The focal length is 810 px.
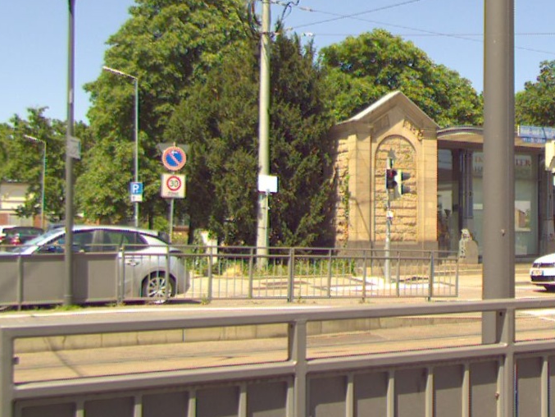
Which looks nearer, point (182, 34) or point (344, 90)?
point (182, 34)

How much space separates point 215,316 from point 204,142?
1644 centimetres

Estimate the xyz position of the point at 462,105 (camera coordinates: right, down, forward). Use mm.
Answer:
(10381, -5566, 44283)

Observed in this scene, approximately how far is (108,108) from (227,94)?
53.3 ft

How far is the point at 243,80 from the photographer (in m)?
24.3

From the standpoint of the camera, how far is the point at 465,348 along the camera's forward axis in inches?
374

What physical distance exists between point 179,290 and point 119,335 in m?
3.12

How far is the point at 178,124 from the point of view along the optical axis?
24652 millimetres

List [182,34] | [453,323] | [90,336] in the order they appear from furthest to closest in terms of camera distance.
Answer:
1. [182,34]
2. [453,323]
3. [90,336]

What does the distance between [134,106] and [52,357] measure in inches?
1460

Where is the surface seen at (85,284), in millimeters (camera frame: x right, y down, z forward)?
(-2882, 1128, 13058)

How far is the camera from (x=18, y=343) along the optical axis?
33.0 feet

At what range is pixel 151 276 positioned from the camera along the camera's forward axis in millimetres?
14893

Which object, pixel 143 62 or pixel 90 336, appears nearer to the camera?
pixel 90 336

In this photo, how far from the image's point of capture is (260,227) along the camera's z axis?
23600mm

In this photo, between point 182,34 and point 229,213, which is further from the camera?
point 182,34

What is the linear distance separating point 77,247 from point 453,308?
6470 millimetres

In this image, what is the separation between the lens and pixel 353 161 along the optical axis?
23.8 meters

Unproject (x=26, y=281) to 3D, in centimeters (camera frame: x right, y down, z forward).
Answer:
(-366, 105, 1275)

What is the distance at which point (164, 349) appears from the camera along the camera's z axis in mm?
9970

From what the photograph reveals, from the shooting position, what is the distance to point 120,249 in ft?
43.6

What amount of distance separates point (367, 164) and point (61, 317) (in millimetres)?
14948

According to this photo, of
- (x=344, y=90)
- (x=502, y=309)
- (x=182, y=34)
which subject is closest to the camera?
(x=502, y=309)
